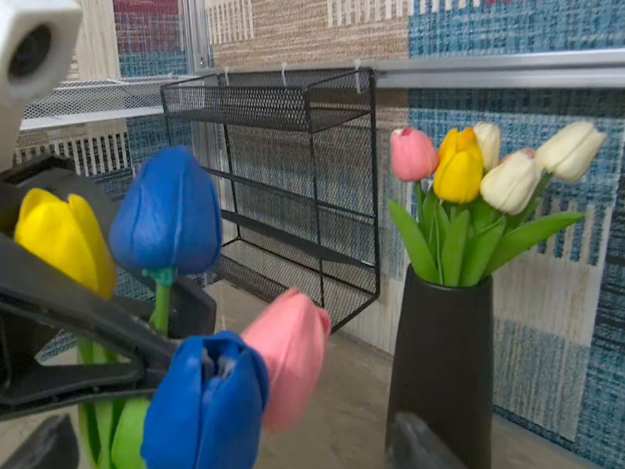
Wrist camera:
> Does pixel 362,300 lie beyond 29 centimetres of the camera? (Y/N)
Y
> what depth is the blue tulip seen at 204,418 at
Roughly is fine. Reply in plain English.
Approximately 11 centimetres.
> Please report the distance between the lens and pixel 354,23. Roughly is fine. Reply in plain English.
I'd estimate 59 centimetres.
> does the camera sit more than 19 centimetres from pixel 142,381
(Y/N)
N
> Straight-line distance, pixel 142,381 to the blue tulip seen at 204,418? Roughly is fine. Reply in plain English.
~4 centimetres
